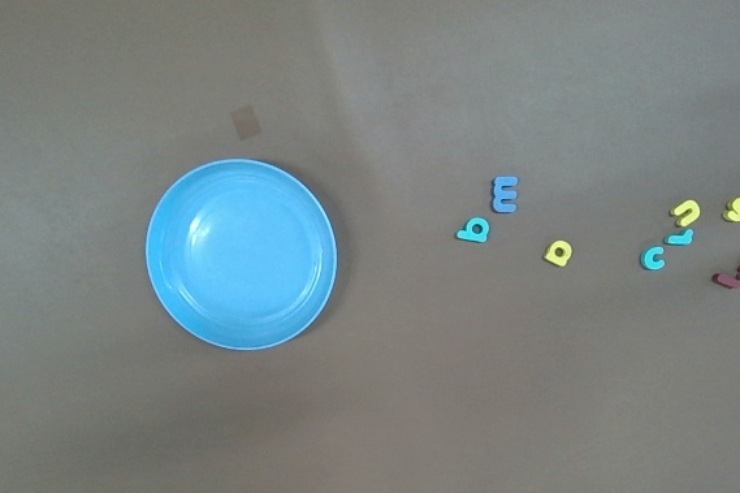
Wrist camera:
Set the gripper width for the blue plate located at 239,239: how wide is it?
In reality, the blue plate located at 239,239 is 195 mm wide.

